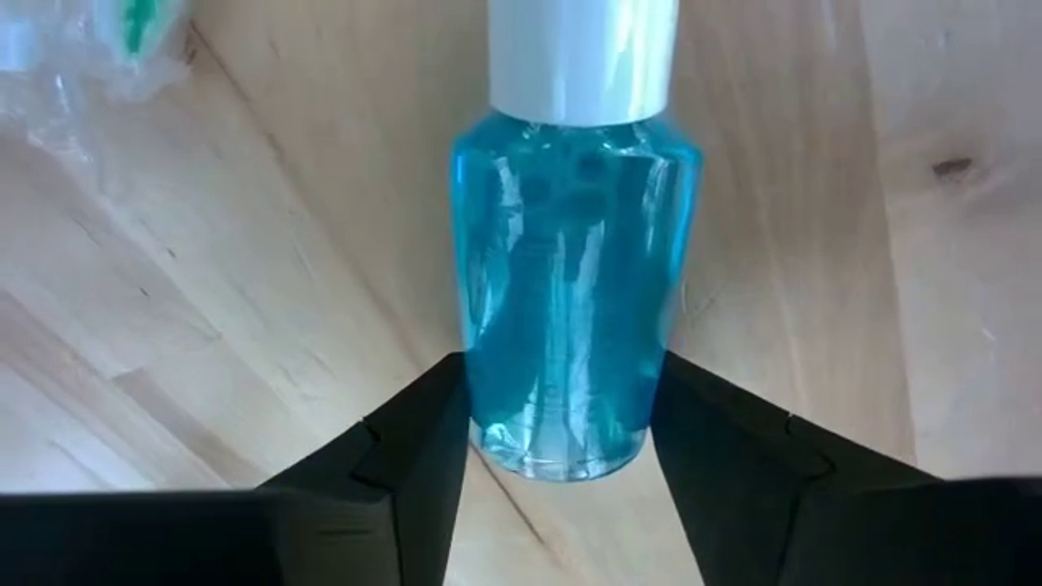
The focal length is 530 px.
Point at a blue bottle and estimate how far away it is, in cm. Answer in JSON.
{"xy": [577, 168], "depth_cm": 7.2}
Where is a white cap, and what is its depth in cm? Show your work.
Location: (580, 51)
Edges: (490, 63), (671, 63)
Span in pixels = 671 − 490 = 181 px
Physical span ≈ 2.4 cm
Depth = focal length × physical span / span in pixels = 530 × 2.4 / 181 = 7.0 cm
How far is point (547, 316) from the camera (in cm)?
8.3
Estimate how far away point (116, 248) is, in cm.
11.2
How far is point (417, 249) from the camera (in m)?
0.10
